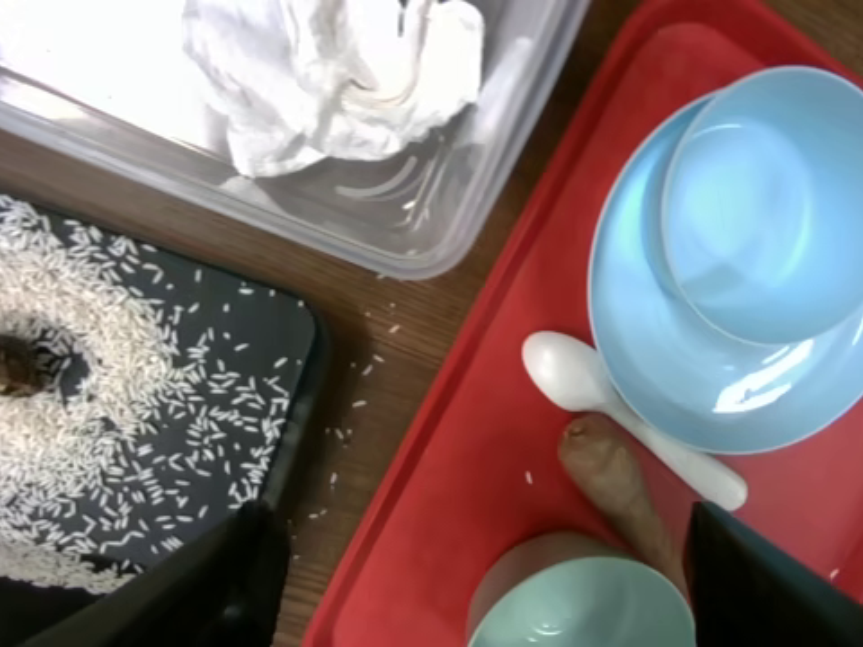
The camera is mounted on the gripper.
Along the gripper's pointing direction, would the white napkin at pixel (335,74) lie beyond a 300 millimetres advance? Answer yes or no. No.
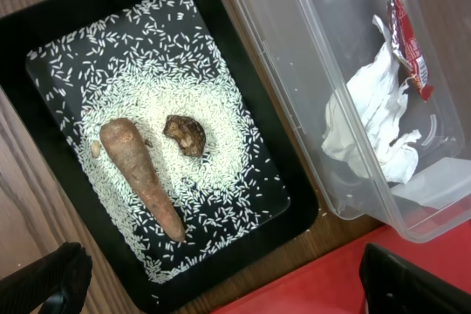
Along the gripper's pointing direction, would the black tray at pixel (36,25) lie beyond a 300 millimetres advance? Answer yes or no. No.
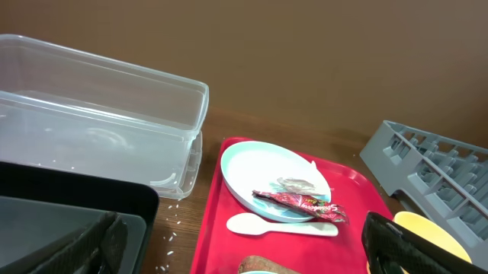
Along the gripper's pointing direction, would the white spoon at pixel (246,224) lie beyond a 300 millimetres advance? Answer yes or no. No.
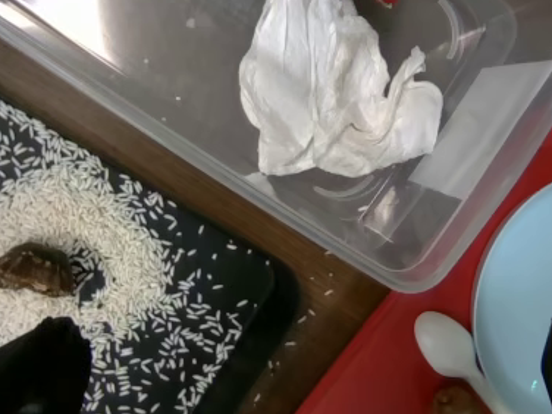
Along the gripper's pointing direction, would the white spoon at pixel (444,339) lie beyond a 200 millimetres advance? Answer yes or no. No.
